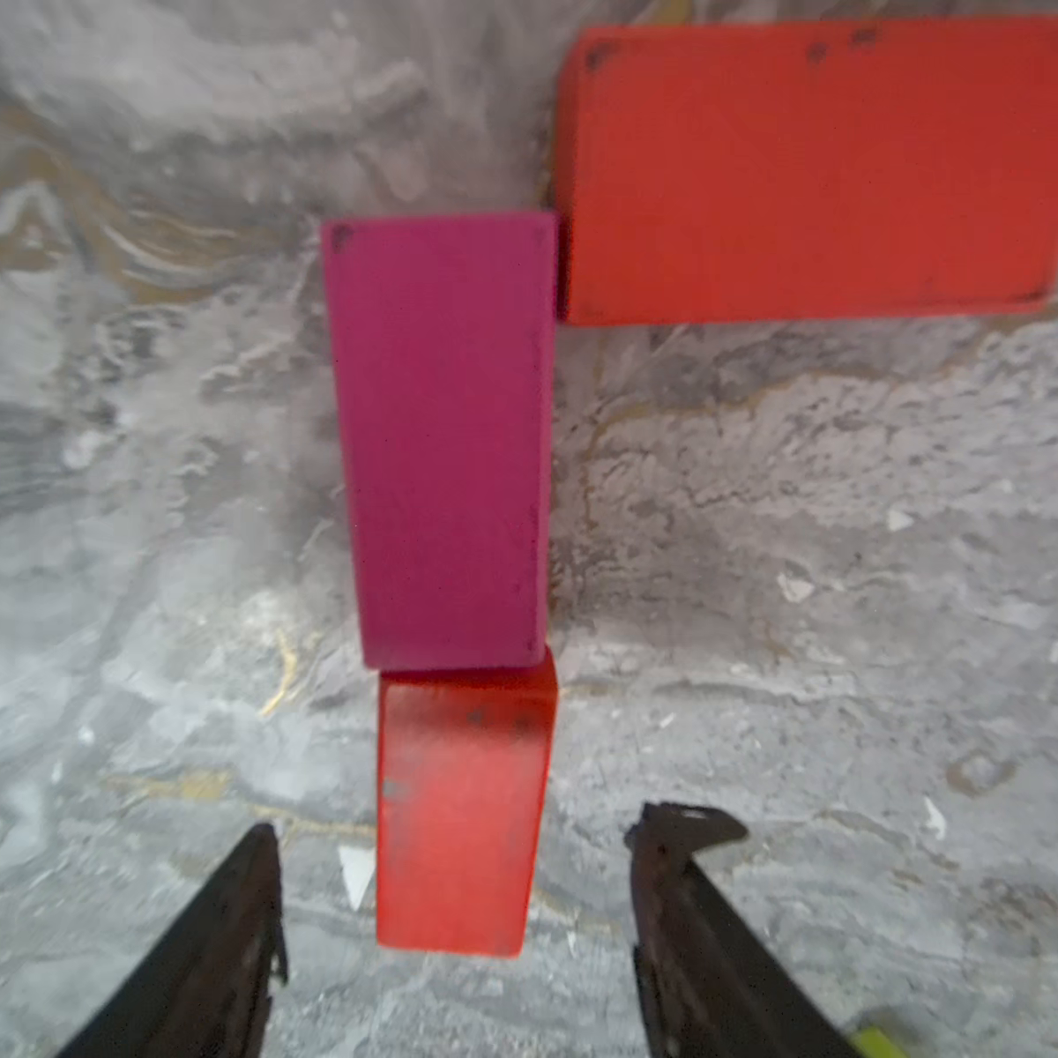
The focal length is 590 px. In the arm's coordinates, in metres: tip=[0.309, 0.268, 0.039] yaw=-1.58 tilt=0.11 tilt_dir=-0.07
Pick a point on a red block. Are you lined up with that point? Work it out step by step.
Red block: pixel (830, 168)
Where the gripper would land: (464, 819)
Error right in the image ≈ 0.041 m
Error up in the image ≈ 0.092 m
Image right, in the arm's axes = (cos(yaw), sin(yaw)) = (cos(-1.58), sin(-1.58)) = (-0.009, -1.000)
Image up, in the arm's axes = (-sin(yaw), cos(yaw)) = (1.000, -0.009)
Move = error right × image right + error up × image up = 0.041 × (-0.009, -1.000) + 0.092 × (1.000, -0.009) = (0.092, -0.042) m
Target = tip + move = (0.309, 0.268) + (0.092, -0.042) = (0.401, 0.226) m
Distance to move = √(0.092² + (-0.042)²) = 0.101 m
Lined up (within 0.02 m)? 0.101 ≥ 0.02, so no
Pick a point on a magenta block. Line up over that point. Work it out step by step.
Magenta block: pixel (445, 439)
Where the gripper would land: (464, 819)
Error right in the image ≈ -0.003 m
Error up in the image ≈ 0.063 m
Image right, in the arm's axes = (cos(yaw), sin(yaw)) = (cos(-1.58), sin(-1.58)) = (-0.009, -1.000)
Image up, in the arm's axes = (-sin(yaw), cos(yaw)) = (1.000, -0.009)
Move = error right × image right + error up × image up = -0.003 × (-0.009, -1.000) + 0.063 × (1.000, -0.009) = (0.063, 0.002) m
Target = tip + move = (0.309, 0.268) + (0.063, 0.002) = (0.372, 0.270) m
Distance to move = √(0.063² + 0.002²) = 0.063 m
Lined up before moving (within 0.02 m)? 0.063 ≥ 0.02, so no
